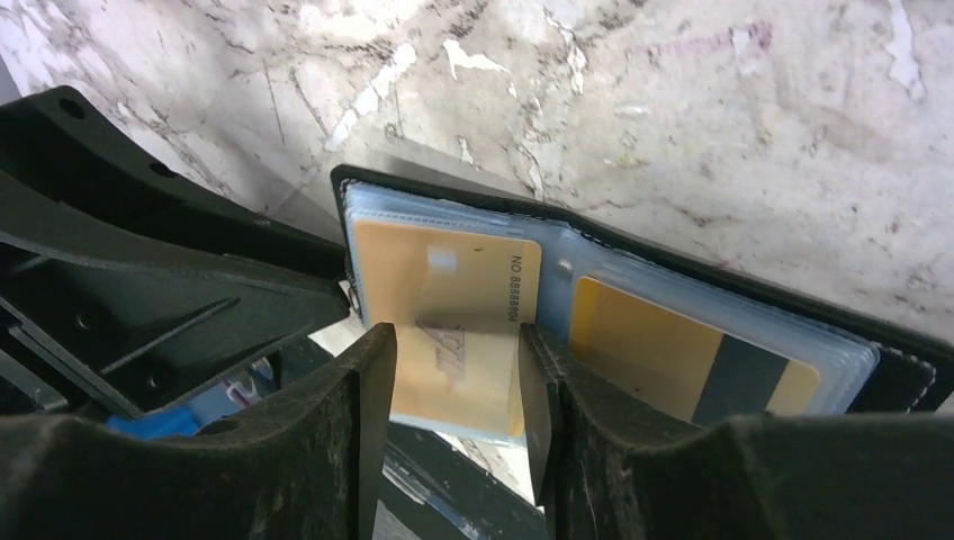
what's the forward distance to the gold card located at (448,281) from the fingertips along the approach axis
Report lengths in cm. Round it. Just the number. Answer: 1
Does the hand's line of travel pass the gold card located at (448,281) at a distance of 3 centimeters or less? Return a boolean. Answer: true
